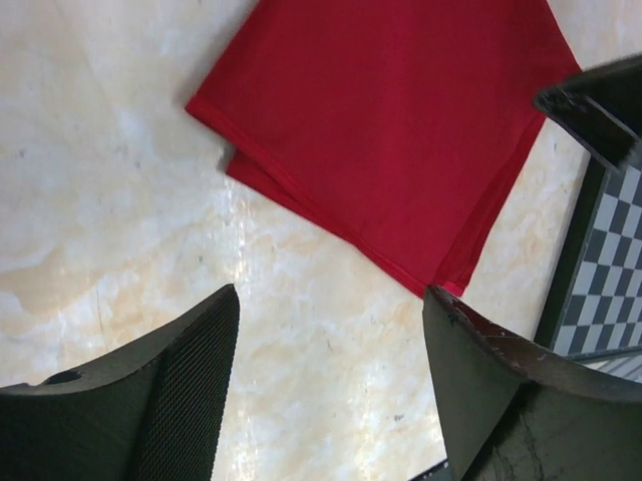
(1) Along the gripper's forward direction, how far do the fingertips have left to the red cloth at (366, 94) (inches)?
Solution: 6.1 in
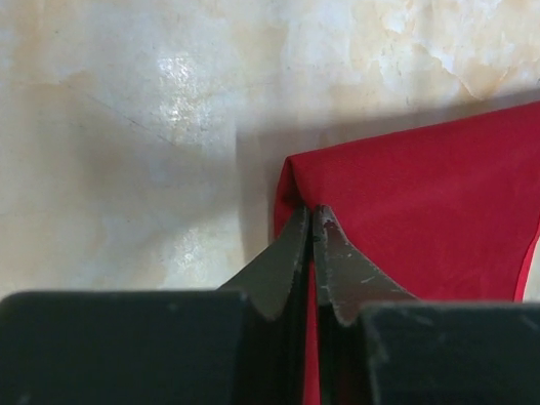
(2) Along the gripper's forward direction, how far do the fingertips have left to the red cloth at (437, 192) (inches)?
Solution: 1.6 in
